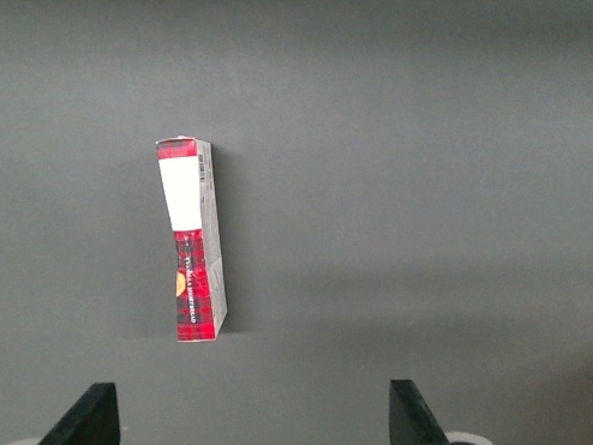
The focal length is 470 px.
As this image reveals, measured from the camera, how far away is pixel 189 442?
1.879 ft

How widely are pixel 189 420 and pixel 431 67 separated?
0.502 metres

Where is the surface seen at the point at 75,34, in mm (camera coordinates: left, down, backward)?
(237, -202, -496)

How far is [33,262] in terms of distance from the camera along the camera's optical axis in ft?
1.741

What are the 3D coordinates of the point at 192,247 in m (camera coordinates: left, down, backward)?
(0.108, 0.026, -0.481)

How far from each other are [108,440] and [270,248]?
0.409 m

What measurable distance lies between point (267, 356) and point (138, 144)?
0.289 metres

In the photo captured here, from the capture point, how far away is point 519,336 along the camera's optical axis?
0.560 meters

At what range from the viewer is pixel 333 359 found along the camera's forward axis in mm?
561

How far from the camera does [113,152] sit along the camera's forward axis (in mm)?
515

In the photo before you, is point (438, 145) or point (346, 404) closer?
point (438, 145)

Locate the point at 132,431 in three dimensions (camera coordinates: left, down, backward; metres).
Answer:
(0.213, 0.271, -0.589)

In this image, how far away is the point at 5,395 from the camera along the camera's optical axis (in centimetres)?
55.7

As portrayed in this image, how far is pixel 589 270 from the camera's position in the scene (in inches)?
21.67

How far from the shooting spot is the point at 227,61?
1.655 feet

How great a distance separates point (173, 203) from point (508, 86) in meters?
0.381

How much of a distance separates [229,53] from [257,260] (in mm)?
231

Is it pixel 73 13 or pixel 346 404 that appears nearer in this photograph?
pixel 73 13

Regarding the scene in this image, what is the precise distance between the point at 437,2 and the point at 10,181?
0.508 metres

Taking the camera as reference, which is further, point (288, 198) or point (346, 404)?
point (346, 404)

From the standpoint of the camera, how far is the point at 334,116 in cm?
51.6
